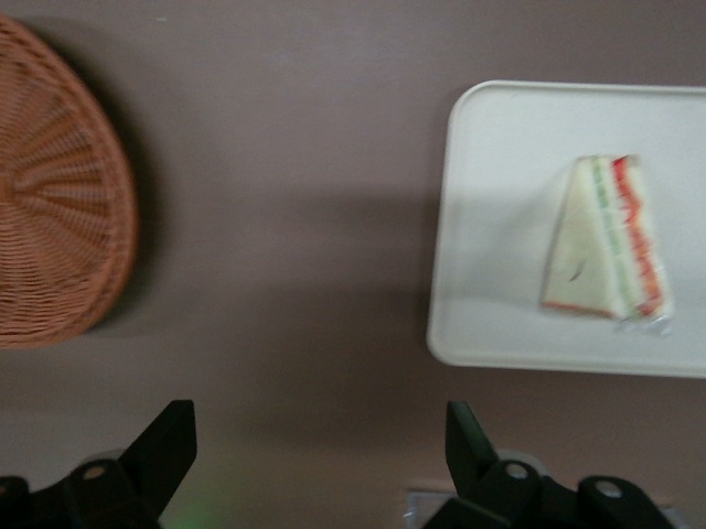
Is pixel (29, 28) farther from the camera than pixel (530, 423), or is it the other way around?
Pixel (530, 423)
